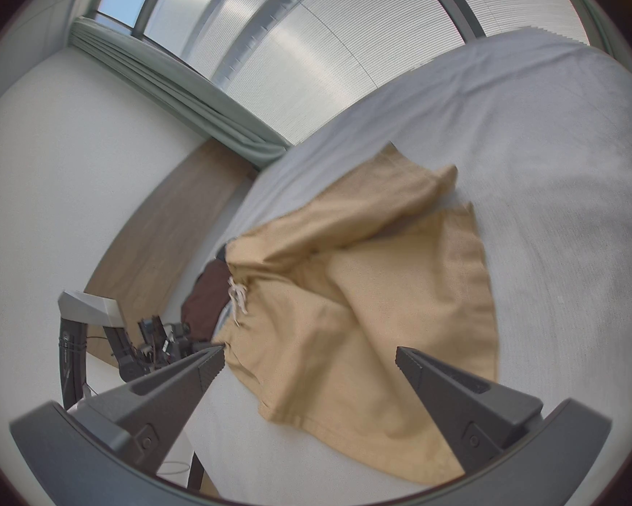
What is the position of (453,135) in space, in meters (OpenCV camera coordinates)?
(0.217, -0.184, 0.227)

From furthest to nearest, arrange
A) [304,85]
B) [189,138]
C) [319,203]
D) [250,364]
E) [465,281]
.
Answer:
[189,138] → [304,85] → [319,203] → [250,364] → [465,281]

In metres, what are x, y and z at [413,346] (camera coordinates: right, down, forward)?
(0.072, 0.068, 0.120)

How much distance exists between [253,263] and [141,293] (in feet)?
2.620

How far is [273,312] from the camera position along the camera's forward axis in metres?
0.258

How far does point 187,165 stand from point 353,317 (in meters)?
1.282

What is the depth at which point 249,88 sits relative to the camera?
0.887 m

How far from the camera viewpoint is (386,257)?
0.624 feet

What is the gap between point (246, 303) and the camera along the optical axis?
1.193ft

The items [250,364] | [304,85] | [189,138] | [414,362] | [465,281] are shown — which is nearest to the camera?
[414,362]

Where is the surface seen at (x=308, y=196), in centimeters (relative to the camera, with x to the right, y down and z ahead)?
(-1.9, -14.2, 46.0)

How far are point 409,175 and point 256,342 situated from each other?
34.2 centimetres

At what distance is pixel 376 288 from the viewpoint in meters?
0.170

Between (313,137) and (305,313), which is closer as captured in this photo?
(305,313)

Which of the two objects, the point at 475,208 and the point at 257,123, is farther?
the point at 257,123

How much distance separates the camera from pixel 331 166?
47.3 cm

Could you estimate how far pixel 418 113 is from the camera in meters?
0.329

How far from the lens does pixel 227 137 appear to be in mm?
1025

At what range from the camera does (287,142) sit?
1134 mm

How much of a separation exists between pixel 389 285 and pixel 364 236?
6.6 cm

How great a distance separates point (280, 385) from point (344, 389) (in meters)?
0.062

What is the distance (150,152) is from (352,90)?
125.0 centimetres
